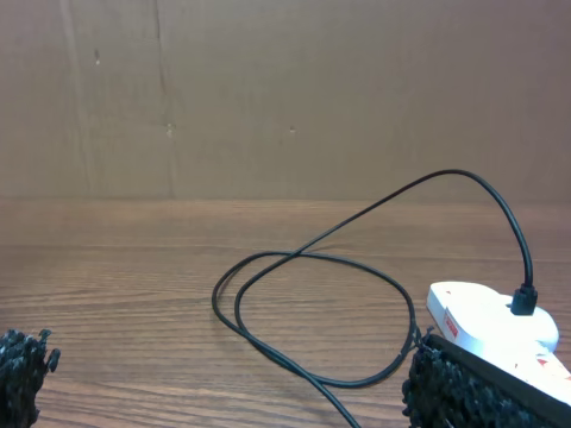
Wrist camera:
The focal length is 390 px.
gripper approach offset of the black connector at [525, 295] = 0.175 metres
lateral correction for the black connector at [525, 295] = right
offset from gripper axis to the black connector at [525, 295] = right 0.230 metres, down 0.112 metres
